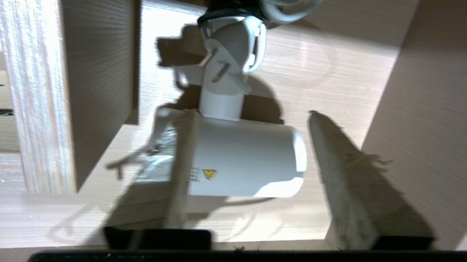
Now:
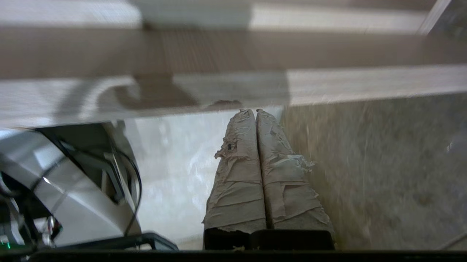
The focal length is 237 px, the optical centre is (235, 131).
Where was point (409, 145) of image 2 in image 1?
out of view
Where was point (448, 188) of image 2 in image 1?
out of view
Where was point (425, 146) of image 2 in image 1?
out of view
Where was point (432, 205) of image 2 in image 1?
out of view
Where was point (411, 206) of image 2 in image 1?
out of view
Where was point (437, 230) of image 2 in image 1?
out of view
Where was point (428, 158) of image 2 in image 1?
out of view
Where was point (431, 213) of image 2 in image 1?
out of view
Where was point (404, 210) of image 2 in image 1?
out of view
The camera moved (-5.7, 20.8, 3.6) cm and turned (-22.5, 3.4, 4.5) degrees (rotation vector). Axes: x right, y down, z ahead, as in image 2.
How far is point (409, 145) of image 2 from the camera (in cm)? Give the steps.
In image 1: out of view, so can't triangulate
Depth ≈ 39.4 cm
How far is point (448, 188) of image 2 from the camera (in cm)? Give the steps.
In image 1: out of view, so can't triangulate
Depth ≈ 35.1 cm
